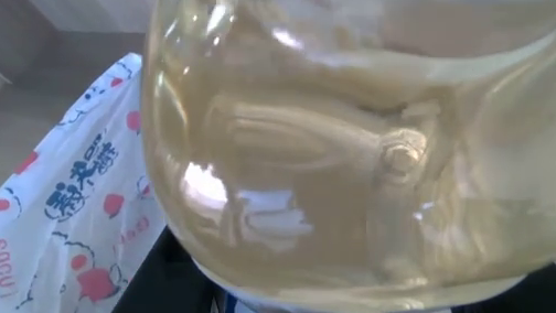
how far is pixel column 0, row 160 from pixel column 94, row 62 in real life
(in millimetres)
224 mm
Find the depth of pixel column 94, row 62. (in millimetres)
678 mm
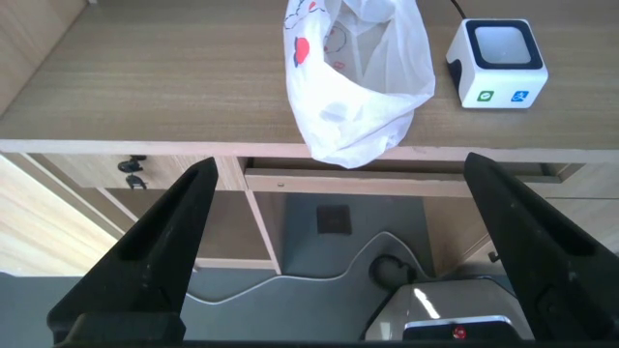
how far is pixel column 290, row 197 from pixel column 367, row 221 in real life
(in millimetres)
283 mm
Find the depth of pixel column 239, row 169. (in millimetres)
483 mm
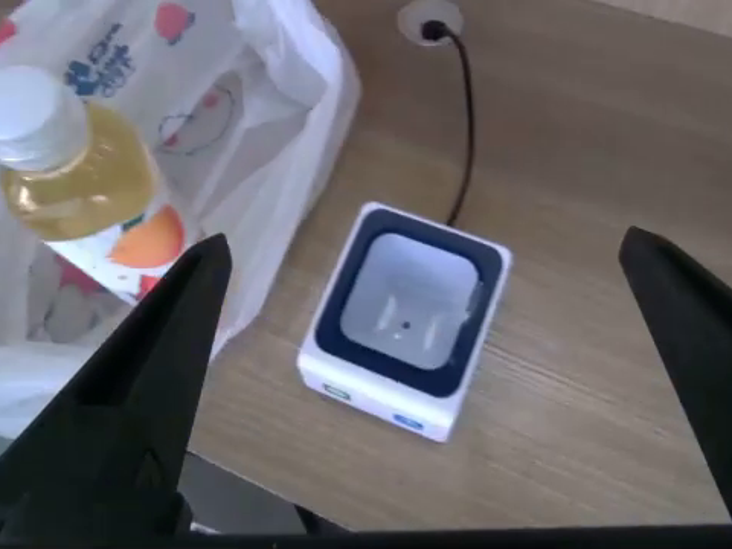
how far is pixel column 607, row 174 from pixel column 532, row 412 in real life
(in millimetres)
190 mm
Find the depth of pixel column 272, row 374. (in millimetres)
323 mm
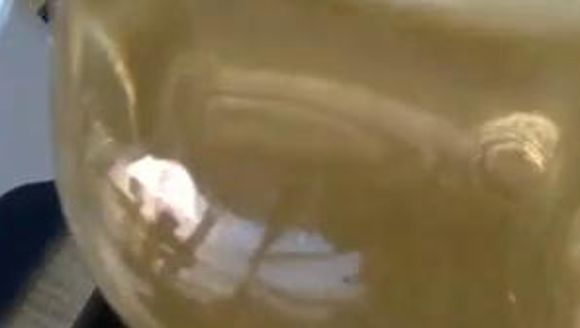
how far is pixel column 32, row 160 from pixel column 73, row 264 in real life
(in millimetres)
38 mm
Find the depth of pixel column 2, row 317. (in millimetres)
190 mm
